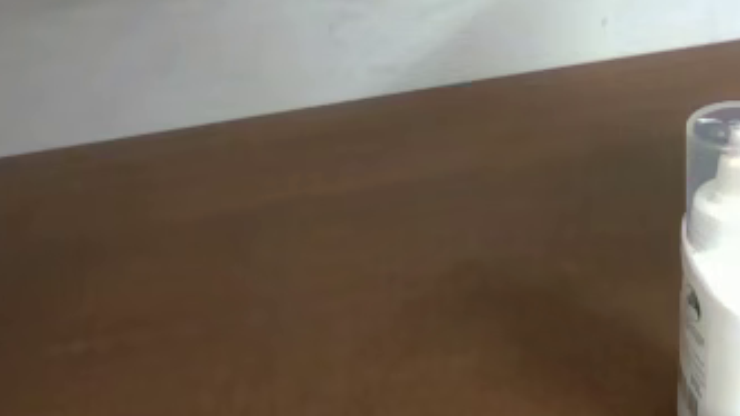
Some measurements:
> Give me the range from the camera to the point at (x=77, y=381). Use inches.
Estimated at 15.7 inches.
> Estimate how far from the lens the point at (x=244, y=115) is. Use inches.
Depth: 25.8 inches.
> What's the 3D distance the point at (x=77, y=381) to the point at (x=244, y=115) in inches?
About 12.2 inches apart.
